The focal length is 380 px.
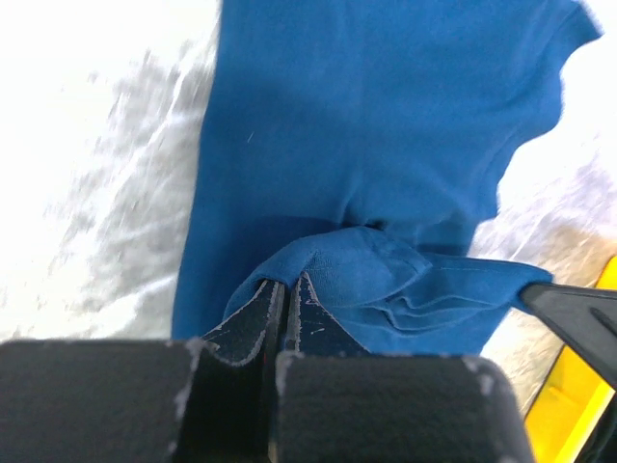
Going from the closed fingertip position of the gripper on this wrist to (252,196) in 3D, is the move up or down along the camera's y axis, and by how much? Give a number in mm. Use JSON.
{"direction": "up", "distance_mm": 36}

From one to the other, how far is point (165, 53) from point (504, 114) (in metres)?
0.197

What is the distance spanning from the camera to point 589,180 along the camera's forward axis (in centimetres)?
34.4

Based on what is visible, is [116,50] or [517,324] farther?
[517,324]

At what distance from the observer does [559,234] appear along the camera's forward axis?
354 millimetres

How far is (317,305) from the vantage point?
0.345ft

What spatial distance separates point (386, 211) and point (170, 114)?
126 millimetres

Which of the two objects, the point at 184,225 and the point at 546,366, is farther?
the point at 546,366

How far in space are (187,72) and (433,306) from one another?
0.179 m

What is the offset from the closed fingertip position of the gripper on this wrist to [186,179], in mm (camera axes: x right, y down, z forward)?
(-50, -43, 26)

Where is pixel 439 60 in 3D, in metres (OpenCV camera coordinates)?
(0.071, -0.094, 0.202)

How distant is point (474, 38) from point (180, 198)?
0.179 metres

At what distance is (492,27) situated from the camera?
0.207 meters

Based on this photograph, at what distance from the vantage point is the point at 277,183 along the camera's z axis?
7.43 inches

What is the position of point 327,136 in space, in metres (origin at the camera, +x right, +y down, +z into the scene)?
(0.010, -0.049, 0.190)

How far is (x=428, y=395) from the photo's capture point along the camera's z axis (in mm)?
31

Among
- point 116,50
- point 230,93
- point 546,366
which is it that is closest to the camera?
point 116,50

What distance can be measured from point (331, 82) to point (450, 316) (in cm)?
15.1

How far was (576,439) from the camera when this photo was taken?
1.379 ft

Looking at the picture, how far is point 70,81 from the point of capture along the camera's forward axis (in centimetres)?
14.2

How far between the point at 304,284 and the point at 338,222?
9.1 cm

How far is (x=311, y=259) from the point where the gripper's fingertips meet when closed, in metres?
0.037

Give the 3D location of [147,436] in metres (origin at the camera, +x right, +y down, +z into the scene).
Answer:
(-0.012, 0.016, 0.029)

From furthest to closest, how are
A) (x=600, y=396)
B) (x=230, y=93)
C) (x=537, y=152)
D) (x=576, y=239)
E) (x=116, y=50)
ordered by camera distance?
(x=600, y=396), (x=576, y=239), (x=537, y=152), (x=230, y=93), (x=116, y=50)

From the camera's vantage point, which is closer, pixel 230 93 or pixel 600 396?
pixel 230 93

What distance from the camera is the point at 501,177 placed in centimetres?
26.2

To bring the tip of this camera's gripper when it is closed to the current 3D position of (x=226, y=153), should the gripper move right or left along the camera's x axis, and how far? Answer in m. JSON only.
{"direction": "left", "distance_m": 0.032}
